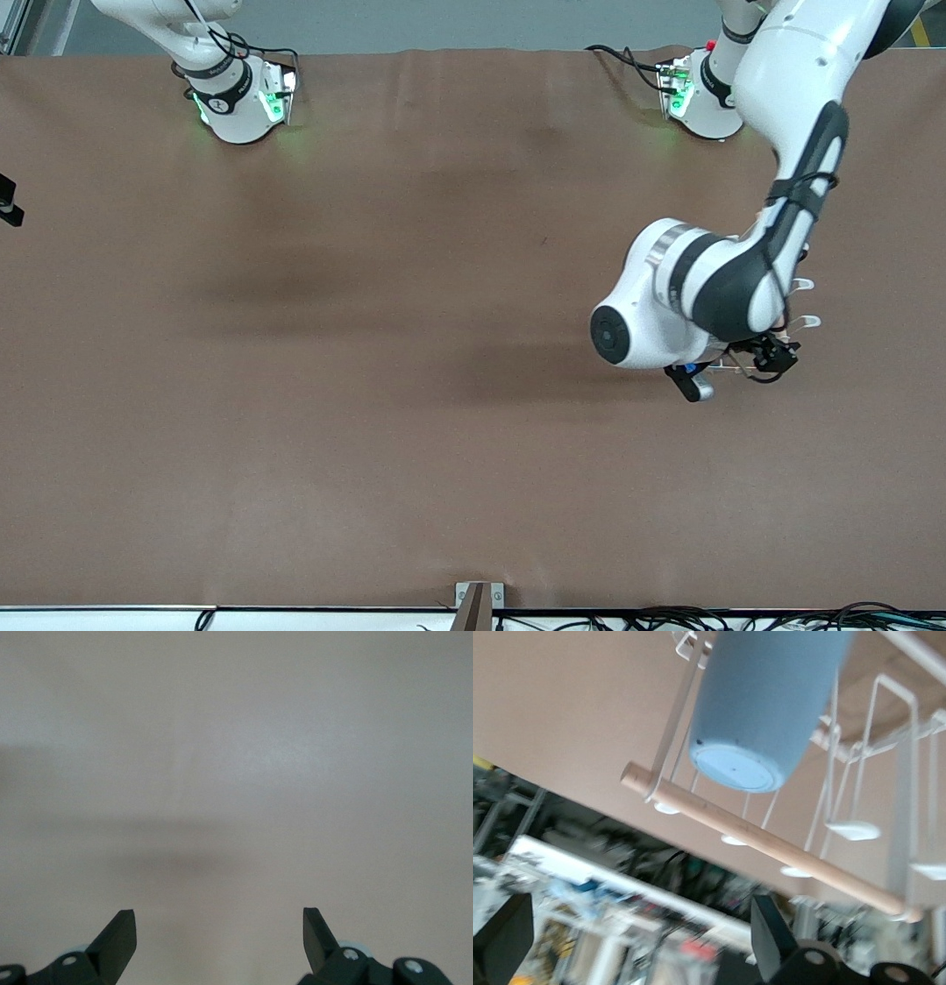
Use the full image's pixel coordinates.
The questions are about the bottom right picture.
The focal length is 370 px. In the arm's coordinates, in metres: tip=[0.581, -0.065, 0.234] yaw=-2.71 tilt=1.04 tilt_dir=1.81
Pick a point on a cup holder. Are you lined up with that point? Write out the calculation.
Cup holder: at (769, 841)
Going straight down, the gripper lands at: (693, 758)
Offset right in the image ~ 0.057 m
Offset up in the image ~ -0.062 m
Image right, in the arm's axes = (cos(yaw), sin(yaw)) = (cos(-2.71), sin(-2.71)) = (-0.908, -0.418)
Image up, in the arm's axes = (-sin(yaw), cos(yaw)) = (0.418, -0.908)
Move = offset right * image right + offset up * image up = 0.057 * (-0.908, -0.418) + (-0.062) * (0.418, -0.908) = (-0.078, 0.032) m
Goal = tip + move = (0.581, -0.065) + (-0.078, 0.032) = (0.503, -0.033) m
Distance to move = sqrt((-0.078)**2 + 0.032**2) = 0.084 m
Lined up (within 0.02 m)? 0.084 >= 0.02, so no
